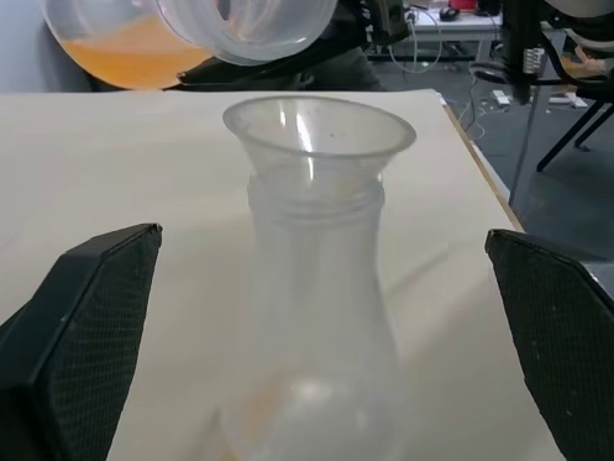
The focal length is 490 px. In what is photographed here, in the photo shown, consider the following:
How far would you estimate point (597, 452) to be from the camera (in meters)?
0.069

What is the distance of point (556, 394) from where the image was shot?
0.256 ft

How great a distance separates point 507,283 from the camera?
0.318 ft

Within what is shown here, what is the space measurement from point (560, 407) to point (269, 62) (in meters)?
0.145

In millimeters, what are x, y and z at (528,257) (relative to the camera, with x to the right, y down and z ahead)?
(40, 5, 89)

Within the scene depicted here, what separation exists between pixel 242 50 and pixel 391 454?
17.3cm

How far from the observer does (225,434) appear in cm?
21.5

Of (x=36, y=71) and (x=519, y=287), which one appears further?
(x=36, y=71)

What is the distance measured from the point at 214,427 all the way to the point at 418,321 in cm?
12.3

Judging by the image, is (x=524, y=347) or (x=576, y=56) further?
(x=576, y=56)

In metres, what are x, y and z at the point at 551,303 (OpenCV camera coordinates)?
(0.039, 0.012, 0.080)

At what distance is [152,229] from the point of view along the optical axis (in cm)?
9.7

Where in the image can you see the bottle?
(315, 373)

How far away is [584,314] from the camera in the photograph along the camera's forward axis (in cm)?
7.1

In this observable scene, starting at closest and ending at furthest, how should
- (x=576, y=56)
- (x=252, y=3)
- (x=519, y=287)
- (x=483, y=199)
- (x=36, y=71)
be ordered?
(x=519, y=287), (x=252, y=3), (x=576, y=56), (x=483, y=199), (x=36, y=71)

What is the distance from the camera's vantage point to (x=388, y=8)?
16.5 centimetres

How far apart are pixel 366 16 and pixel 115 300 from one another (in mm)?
137

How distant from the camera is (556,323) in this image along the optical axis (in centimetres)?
7.8
